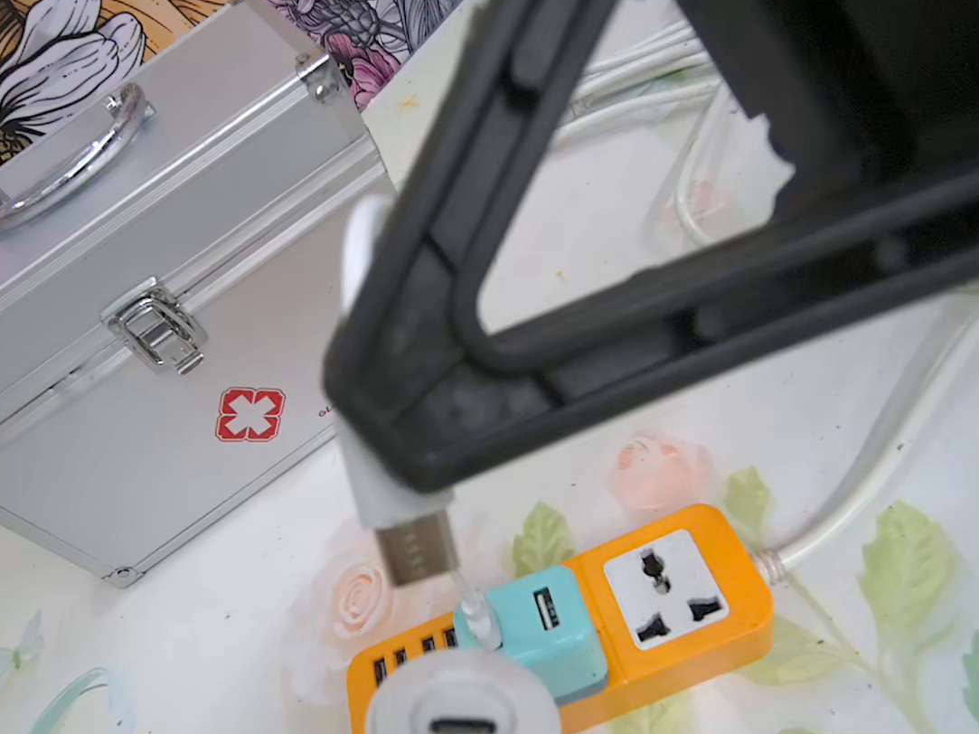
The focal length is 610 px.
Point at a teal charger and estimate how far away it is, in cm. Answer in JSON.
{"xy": [553, 646], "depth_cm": 18.6}
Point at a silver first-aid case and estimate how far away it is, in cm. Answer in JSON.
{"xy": [78, 368], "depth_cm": 27.5}
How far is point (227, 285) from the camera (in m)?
0.282
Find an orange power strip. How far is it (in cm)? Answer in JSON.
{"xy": [662, 669], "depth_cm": 20.9}
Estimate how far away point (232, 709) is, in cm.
29.8
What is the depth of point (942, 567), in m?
0.219
